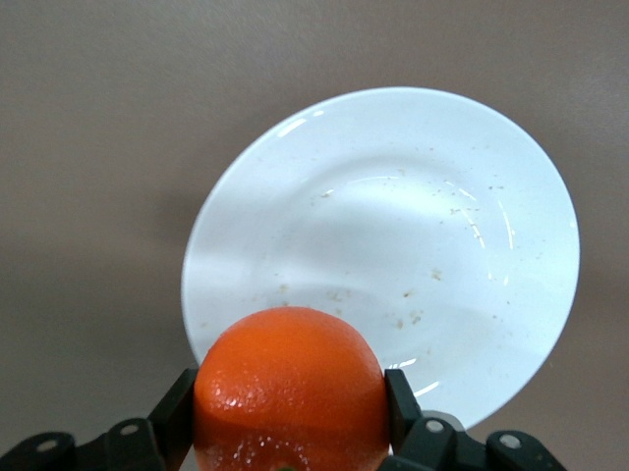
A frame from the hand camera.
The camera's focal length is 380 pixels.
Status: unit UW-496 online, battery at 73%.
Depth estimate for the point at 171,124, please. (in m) Around 0.206 m.
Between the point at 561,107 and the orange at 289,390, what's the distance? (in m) Around 0.226 m.
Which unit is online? The unit online is UW-496.
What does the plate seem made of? Ceramic
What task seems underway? Moving an orange
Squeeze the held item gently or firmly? Gently
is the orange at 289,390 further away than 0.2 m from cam Nope.
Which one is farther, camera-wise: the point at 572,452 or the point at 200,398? The point at 572,452.
